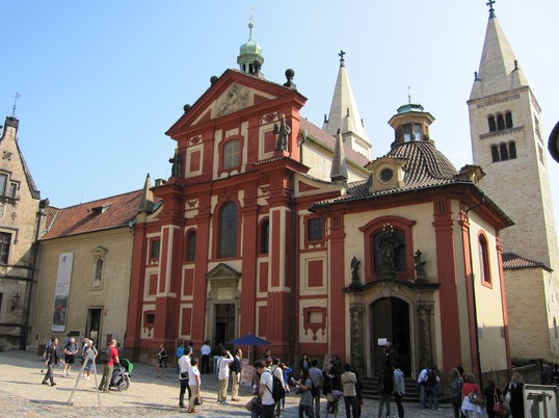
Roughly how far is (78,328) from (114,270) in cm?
485

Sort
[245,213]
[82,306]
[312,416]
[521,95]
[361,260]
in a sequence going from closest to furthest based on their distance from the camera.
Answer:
1. [312,416]
2. [361,260]
3. [245,213]
4. [82,306]
5. [521,95]

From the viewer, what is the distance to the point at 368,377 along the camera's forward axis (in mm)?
21127

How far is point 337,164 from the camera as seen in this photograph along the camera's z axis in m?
26.1

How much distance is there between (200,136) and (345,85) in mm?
31915

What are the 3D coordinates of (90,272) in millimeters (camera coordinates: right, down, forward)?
(-12993, 4402, 35364)

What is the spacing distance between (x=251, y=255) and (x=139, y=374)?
7985 mm

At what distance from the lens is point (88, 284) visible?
115 feet

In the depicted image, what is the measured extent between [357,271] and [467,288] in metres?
4.52

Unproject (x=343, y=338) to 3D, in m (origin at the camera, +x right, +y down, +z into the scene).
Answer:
(2.77, 5.61, 22.49)

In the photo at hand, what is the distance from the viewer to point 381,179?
23.5 meters

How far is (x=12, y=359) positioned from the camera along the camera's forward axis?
2860 centimetres

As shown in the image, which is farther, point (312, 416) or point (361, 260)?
point (361, 260)

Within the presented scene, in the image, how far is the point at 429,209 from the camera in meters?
21.9

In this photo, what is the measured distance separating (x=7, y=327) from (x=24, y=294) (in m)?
2.51

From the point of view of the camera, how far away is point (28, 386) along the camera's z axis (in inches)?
665

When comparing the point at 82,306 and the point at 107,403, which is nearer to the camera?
the point at 107,403

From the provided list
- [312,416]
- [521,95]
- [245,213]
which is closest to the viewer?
[312,416]

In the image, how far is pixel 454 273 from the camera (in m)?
20.7

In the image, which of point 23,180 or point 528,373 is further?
point 23,180

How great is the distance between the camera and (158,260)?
3149cm

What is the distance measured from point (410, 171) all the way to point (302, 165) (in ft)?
19.2

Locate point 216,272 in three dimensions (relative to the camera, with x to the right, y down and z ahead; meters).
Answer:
(-3.46, 3.51, 28.39)
